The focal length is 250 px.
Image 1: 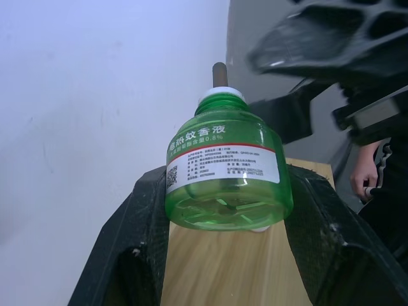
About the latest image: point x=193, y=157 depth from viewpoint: 7 centimeters
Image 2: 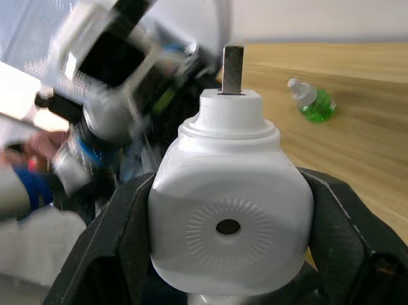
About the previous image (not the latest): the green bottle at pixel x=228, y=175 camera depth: 7 centimeters
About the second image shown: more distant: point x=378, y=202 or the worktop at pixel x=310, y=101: The worktop at pixel x=310, y=101
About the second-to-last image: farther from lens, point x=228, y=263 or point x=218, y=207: Point x=228, y=263
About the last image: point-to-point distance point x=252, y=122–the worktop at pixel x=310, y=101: 30 centimeters
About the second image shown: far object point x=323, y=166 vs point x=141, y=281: Point x=323, y=166
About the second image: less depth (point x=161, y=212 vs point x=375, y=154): Point x=161, y=212
